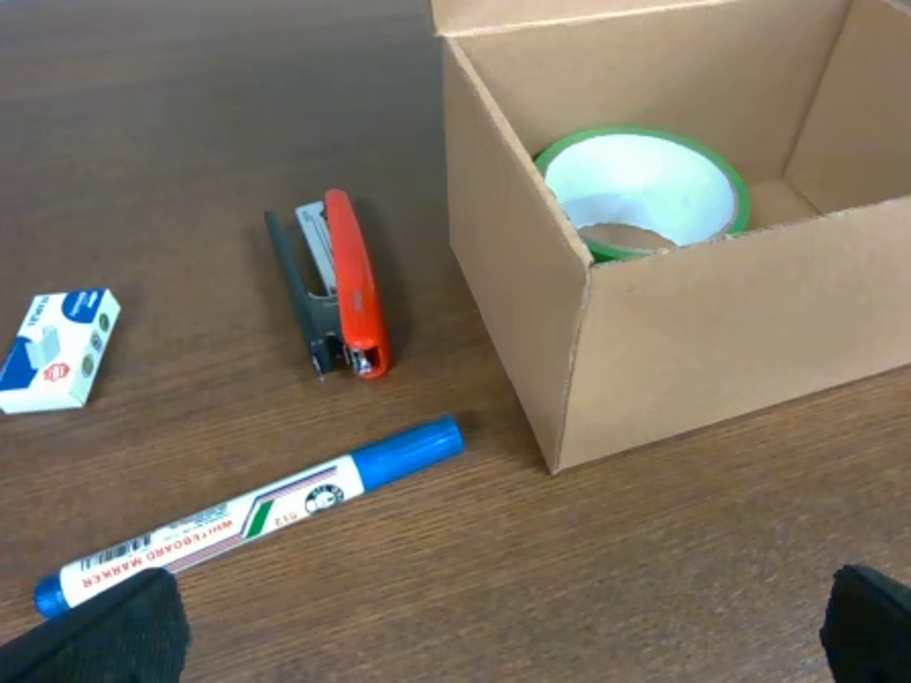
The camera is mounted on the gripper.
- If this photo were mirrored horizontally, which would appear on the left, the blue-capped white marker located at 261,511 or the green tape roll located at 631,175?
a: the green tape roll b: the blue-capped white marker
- a
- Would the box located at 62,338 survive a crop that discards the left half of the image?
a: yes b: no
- b
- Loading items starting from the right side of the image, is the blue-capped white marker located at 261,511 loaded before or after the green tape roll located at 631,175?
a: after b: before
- a
